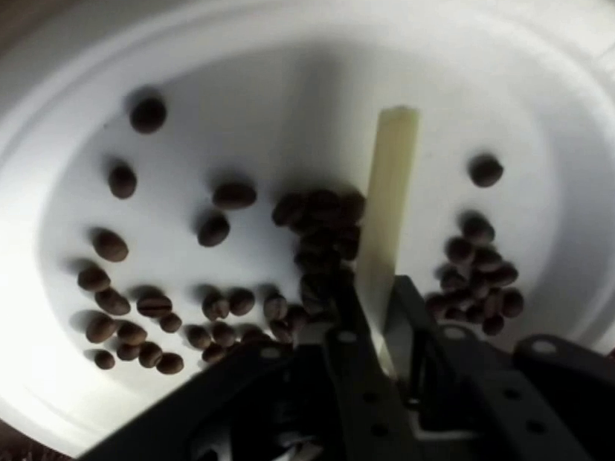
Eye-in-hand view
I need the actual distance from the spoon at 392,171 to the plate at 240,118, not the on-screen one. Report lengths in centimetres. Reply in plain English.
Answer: The vector from the spoon at 392,171 to the plate at 240,118 has a length of 4.1 cm.
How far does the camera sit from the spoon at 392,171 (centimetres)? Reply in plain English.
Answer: The depth of the spoon at 392,171 is 14.3 cm.
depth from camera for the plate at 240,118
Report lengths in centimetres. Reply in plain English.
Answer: In camera coordinates, the plate at 240,118 has a depth of 13.6 cm.
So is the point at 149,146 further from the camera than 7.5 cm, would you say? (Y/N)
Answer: Y
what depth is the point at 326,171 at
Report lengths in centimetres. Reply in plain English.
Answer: In this image, the depth of the point at 326,171 is roughly 15.0 cm.
